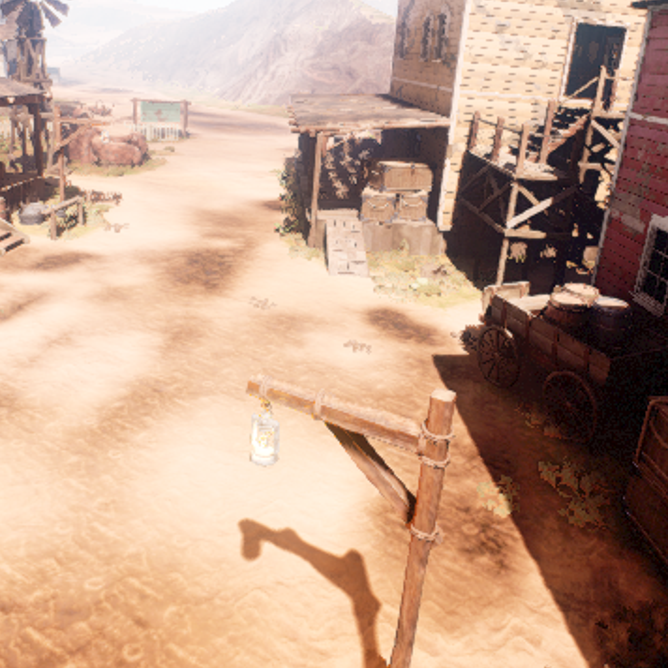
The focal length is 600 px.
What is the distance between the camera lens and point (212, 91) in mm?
66946

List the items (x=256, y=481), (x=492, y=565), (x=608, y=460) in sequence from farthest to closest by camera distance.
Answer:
(x=608, y=460) → (x=256, y=481) → (x=492, y=565)

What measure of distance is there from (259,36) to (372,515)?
74601 mm

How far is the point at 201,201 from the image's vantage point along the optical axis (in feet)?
73.0

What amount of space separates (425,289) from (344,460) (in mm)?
7167

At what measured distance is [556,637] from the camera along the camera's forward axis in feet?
22.4

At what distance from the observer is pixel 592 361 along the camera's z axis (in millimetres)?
9365

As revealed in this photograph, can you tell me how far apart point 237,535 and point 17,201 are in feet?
52.5

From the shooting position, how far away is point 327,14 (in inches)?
2514

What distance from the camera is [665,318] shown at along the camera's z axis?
10584 mm

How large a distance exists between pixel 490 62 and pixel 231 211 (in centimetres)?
1028

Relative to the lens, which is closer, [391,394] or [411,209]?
[391,394]

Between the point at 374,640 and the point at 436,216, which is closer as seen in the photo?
the point at 374,640

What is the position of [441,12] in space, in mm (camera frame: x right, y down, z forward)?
(3374, -10030, 17275)

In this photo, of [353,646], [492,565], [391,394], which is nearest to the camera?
[353,646]

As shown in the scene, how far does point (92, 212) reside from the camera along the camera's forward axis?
63.2 feet

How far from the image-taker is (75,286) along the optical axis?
14.2 meters

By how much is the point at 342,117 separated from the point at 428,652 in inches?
585

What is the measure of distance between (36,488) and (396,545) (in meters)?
4.64

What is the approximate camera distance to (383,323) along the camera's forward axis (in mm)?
13589

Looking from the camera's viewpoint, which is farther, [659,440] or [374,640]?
[659,440]

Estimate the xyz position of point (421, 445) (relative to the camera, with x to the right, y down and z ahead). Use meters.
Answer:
(0.63, 0.76, 4.44)

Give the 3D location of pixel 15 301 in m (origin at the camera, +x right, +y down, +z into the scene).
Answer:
(-6.82, -0.79, 13.25)
